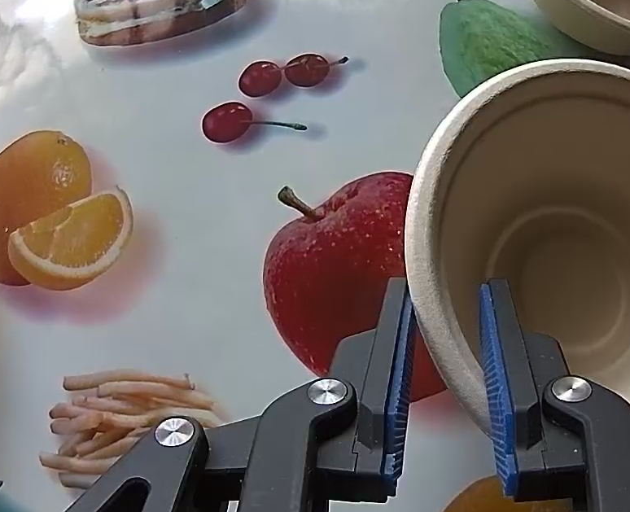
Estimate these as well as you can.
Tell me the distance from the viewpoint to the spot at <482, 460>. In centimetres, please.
Looks like 15.2 cm.
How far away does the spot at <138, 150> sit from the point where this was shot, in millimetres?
188 mm.
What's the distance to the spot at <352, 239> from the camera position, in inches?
It's about 7.1 in away.
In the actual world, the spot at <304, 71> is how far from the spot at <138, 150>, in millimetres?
Estimated: 78 mm.
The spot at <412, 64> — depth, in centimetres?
I'd estimate 20.9 cm.
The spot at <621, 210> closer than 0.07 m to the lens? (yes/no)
no
